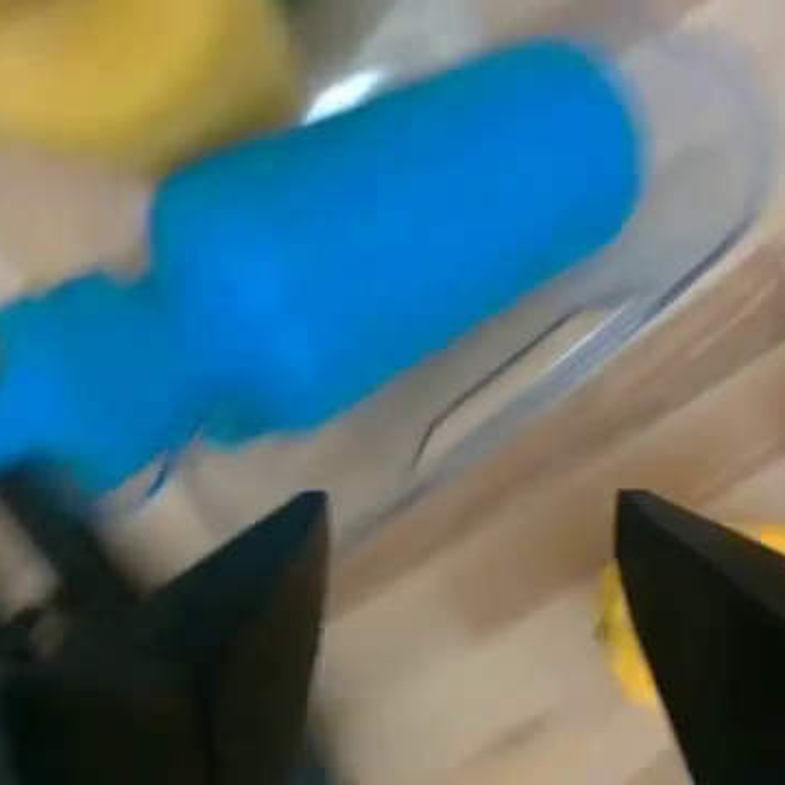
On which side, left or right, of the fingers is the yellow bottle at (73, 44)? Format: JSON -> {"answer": "left"}
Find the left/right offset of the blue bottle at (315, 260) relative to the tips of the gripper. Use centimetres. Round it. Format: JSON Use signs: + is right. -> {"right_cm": -3}
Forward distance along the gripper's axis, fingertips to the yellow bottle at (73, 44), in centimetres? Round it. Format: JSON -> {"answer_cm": 4}
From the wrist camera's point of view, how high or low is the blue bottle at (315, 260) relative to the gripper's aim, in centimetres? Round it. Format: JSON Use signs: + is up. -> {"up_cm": 3}
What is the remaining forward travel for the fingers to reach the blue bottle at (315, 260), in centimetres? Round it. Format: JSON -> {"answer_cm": 6}
